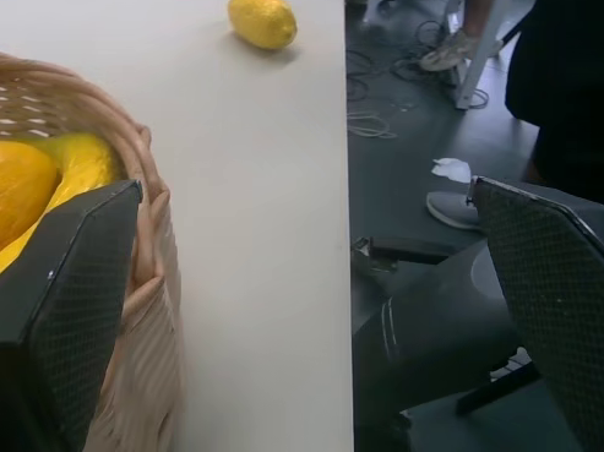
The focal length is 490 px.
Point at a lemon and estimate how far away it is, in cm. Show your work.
Position in the image: (261, 17)
Endpoints: (229, 2), (294, 35)
Span in pixels = √((294 - 229)² + (35 - 2)²) = 73 px
Actual span ≈ 6.6 cm
Depth = focal length · actual span / span in pixels = 490 · 6.6 / 73 = 44.3 cm
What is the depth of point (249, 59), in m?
0.416
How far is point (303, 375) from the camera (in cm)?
21.4
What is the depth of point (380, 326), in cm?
44.3
